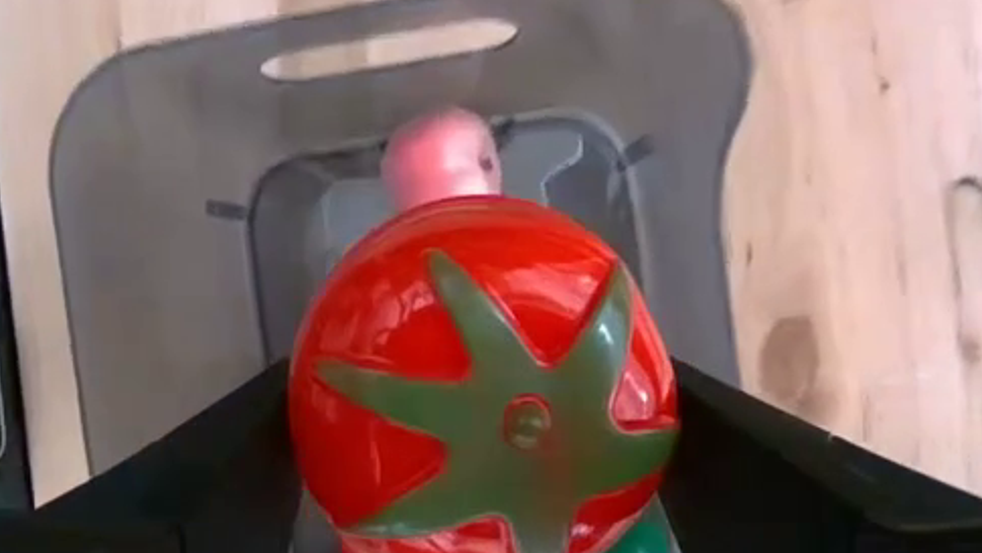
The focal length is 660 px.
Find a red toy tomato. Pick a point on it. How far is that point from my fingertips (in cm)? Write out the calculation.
Where the fingertips would meet: pixel (483, 383), depth ≈ 10.9 cm
Red toy tomato: pixel (484, 400), depth ≈ 7.7 cm
Forward = object depth − fingertip depth = 7.7 − 10.9 = -3.2 cm
Right of the fingertips ≈ -0.3 cm
Down from the fingertips ≈ -0.3 cm
Distance = √(forward² + right² + down²) = √((-3.2)² + (-0.3)² + (-0.3)²) = 3.2 cm
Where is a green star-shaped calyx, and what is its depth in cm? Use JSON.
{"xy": [543, 454], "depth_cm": 7.8}
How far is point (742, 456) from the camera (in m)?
0.076
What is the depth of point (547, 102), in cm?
18.9
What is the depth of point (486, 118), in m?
0.200
